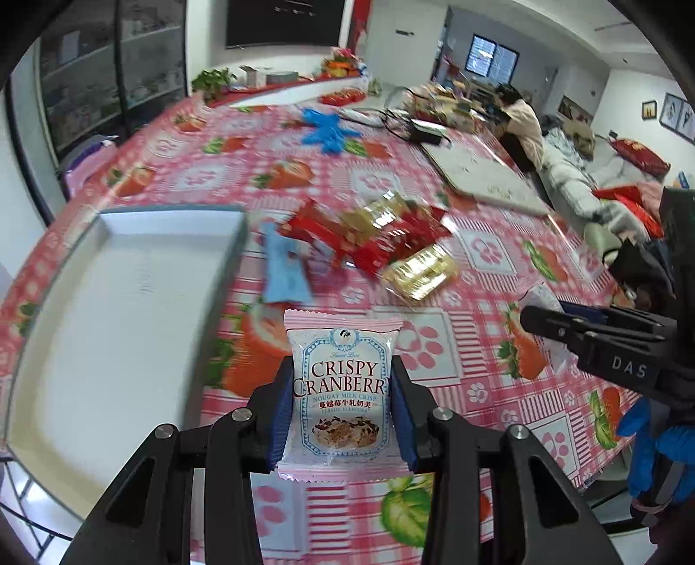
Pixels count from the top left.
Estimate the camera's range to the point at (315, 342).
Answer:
About 0.116 m.
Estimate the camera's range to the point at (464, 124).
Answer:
About 1.033 m.
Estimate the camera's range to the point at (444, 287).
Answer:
About 0.248 m.
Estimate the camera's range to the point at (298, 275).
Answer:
About 0.217 m.
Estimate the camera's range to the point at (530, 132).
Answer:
About 1.301 m.
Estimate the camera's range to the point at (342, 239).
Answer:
About 0.220 m.
